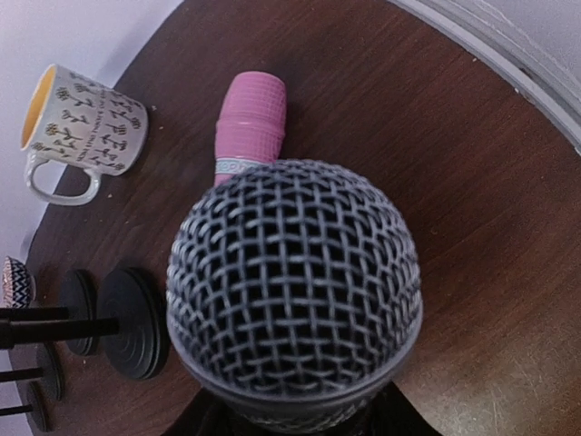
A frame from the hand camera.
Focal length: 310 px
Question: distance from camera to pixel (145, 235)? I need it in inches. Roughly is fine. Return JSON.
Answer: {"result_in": 11}

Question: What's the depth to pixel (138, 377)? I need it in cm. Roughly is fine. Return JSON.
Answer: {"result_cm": 23}

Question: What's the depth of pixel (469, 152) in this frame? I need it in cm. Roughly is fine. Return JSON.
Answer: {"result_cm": 16}

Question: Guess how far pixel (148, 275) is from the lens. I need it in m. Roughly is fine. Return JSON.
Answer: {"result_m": 0.26}

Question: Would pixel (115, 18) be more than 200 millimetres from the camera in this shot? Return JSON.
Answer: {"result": true}

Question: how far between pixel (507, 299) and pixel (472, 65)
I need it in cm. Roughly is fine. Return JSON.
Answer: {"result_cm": 14}

